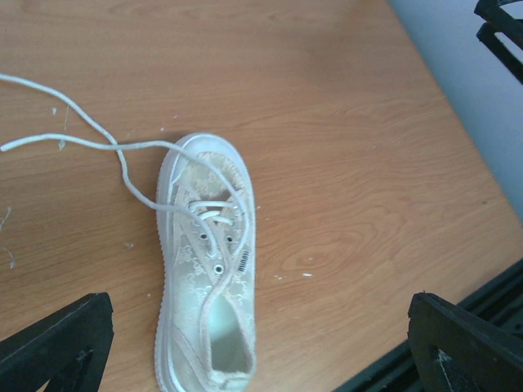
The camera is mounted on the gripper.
Operator: How far is the shoe at [208, 261] from the end effector fingertips?
[a] 27 inches
[b] 7 inches
[c] 17 inches
[d] 11 inches
Robot: b
